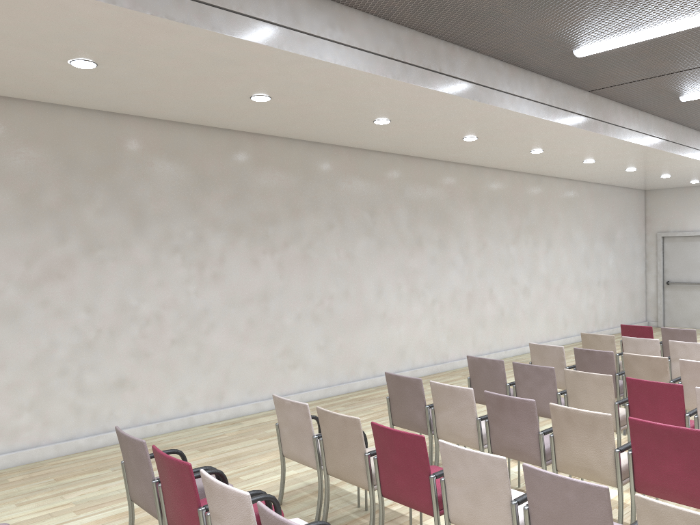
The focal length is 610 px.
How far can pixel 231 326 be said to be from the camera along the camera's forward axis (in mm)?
7402

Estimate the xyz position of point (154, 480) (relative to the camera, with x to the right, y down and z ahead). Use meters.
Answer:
(-1.16, 1.28, 3.58)

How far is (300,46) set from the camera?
4646mm

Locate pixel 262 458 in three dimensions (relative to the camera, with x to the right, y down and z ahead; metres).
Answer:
(-0.85, 1.90, 5.88)

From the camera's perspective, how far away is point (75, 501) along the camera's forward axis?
16.1 ft

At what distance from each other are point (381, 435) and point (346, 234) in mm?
5079

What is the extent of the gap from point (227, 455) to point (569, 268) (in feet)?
30.6

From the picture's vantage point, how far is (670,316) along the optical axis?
15.3 metres

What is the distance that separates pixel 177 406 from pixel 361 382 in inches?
112

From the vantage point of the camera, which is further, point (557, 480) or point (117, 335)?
point (117, 335)

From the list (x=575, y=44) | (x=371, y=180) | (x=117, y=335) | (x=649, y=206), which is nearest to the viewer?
(x=575, y=44)

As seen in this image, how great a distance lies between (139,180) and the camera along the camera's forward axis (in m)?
6.63

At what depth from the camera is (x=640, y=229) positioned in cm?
1540

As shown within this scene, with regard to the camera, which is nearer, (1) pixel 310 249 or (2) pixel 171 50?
(2) pixel 171 50

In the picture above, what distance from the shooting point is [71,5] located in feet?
12.1

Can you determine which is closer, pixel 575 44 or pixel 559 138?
pixel 575 44

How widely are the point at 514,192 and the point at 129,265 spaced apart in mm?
7578

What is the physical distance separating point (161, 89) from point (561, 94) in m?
4.64

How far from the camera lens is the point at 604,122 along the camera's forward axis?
806 cm

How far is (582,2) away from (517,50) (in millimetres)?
1171

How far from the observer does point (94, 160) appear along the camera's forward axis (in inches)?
248

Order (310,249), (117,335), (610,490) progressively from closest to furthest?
1. (610,490)
2. (117,335)
3. (310,249)

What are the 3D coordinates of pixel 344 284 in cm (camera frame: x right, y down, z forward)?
(-8, 31, 864)
